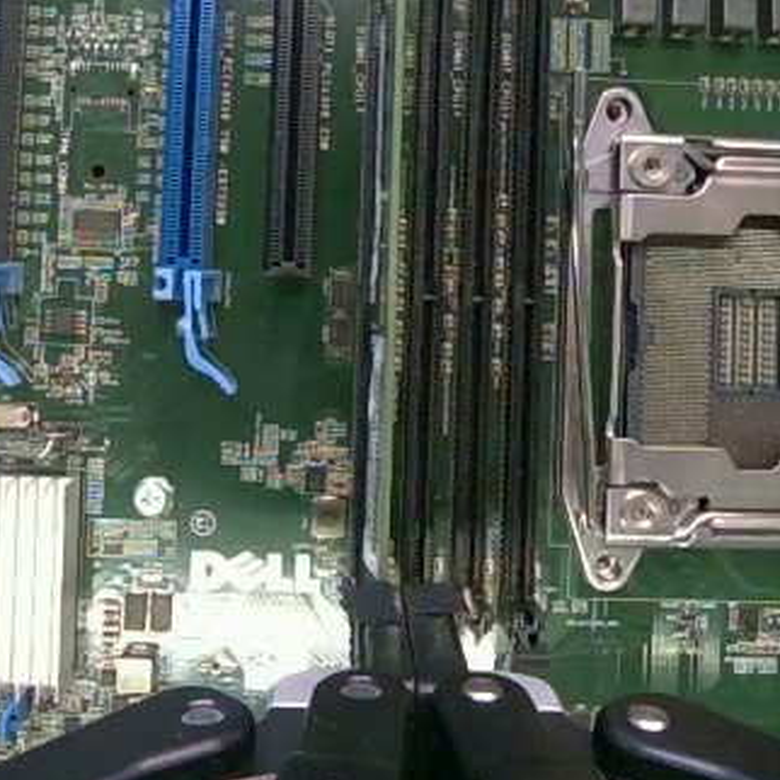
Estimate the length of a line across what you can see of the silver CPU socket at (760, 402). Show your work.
Actual size ≈ 8.4 cm
Endpoints: (758, 549), (765, 142)
Size in pixels = √((765 - 758)² + (549 - 142)²) = 407 px
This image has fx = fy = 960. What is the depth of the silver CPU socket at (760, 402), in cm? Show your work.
Distance from the camera = focal length × actual size / size in pixels = 960 × 8.4 / 407 = 19.8 cm
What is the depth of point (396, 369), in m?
0.19
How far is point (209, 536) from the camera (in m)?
0.20
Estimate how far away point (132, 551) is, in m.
0.20
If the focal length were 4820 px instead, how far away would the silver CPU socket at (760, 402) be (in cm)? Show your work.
Distance from the camera = focal length × actual size / size in pixels = 4820 × 8.4 / 407 = 99.5 cm
